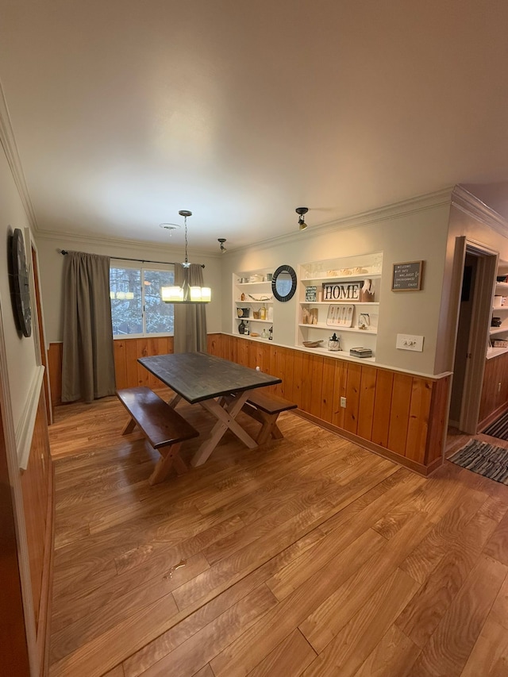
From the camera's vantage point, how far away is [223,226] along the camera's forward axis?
11.1 ft

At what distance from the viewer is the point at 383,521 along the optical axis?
6.31 ft

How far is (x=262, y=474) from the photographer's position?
95.0 inches

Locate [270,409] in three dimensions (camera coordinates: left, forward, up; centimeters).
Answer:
(-16, 278, -71)

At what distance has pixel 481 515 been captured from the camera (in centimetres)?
201

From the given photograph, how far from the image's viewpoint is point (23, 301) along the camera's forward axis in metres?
1.64

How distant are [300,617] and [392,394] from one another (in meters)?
1.89

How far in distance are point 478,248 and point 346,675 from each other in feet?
10.1

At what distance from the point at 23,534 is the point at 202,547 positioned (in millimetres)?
1032

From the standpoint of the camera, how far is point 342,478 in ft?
7.77

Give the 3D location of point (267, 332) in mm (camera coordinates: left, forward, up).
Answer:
(-209, 4465, 89)

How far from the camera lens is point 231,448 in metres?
2.86

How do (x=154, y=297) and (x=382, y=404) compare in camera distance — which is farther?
(x=154, y=297)

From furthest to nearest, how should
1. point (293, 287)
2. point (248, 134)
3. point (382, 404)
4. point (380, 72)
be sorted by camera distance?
1. point (293, 287)
2. point (382, 404)
3. point (248, 134)
4. point (380, 72)

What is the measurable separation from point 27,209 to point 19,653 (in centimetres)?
322

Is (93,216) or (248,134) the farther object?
(93,216)

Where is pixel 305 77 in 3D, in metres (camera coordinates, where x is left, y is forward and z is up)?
(-0.21, 1.13, 1.06)

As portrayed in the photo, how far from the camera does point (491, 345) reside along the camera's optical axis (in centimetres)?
362

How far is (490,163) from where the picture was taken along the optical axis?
5.78 ft

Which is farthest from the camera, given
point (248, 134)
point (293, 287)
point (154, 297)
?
point (154, 297)

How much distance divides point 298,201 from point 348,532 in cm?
261

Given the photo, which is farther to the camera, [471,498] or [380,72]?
[471,498]

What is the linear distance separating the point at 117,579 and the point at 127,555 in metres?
0.15
